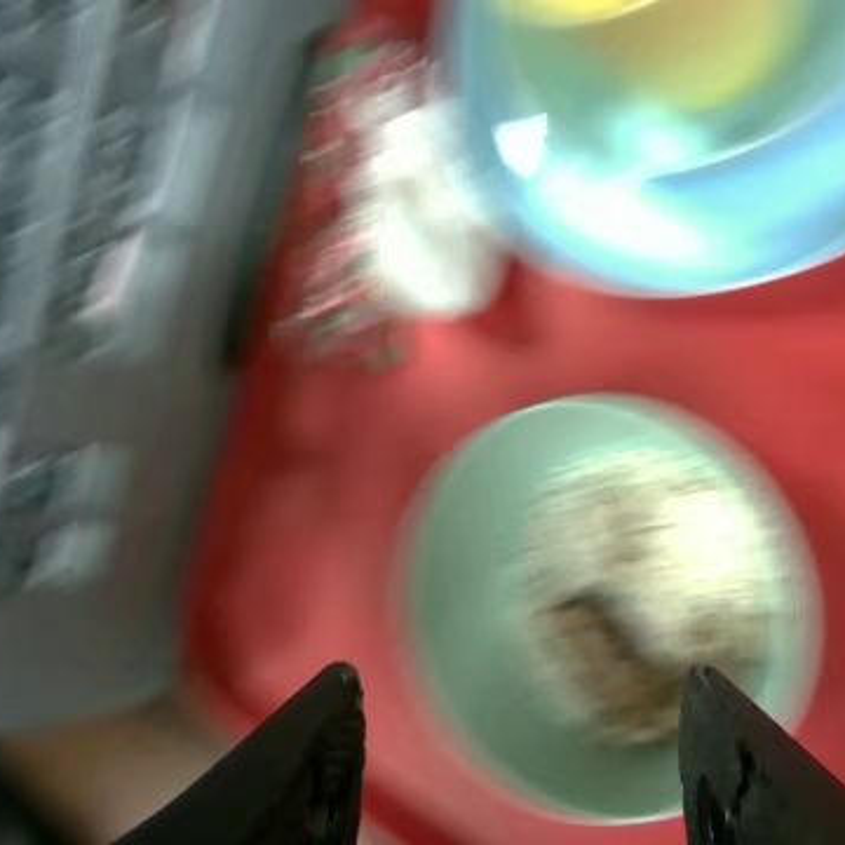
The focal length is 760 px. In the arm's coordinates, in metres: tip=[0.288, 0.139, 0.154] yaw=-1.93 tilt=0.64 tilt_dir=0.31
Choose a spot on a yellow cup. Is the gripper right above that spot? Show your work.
Yellow cup: pixel (693, 50)
Spot straight below the gripper: (728, 562)
Error right in the image: about 0.002 m
Error up in the image: about 0.130 m
Image right, in the arm's axes = (cos(yaw), sin(yaw)) = (cos(-1.93), sin(-1.93)) = (-0.352, -0.936)
Image up, in the arm's axes = (-sin(yaw), cos(yaw)) = (0.936, -0.352)
Move = error right * image right + error up * image up = 0.002 * (-0.352, -0.936) + 0.130 * (0.936, -0.352) = (0.121, -0.048) m
Goal = tip + move = (0.288, 0.139) + (0.121, -0.048) = (0.409, 0.091) m
Distance to move = sqrt(0.121^2 + (-0.048)^2) = 0.130 m
Lined up (within 0.02 m)? 0.130 >= 0.02, so no
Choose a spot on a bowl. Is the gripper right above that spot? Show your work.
Bowl: pixel (592, 782)
Spot straight below the gripper: (728, 562)
Error right in the image: about -0.038 m
Error up in the image: about -0.067 m
Image right, in the arm's axes = (cos(yaw), sin(yaw)) = (cos(-1.93), sin(-1.93)) = (-0.352, -0.936)
Image up, in the arm's axes = (-sin(yaw), cos(yaw)) = (0.936, -0.352)
Move = error right * image right + error up * image up = -0.038 * (-0.352, -0.936) + (-0.067) * (0.936, -0.352) = (-0.049, 0.059) m
Goal = tip + move = (0.288, 0.139) + (-0.049, 0.059) = (0.239, 0.198) m
Distance to move = sqrt((-0.049)^2 + 0.059^2) = 0.077 m
Lined up (within 0.02 m)? 0.077 >= 0.02, so no
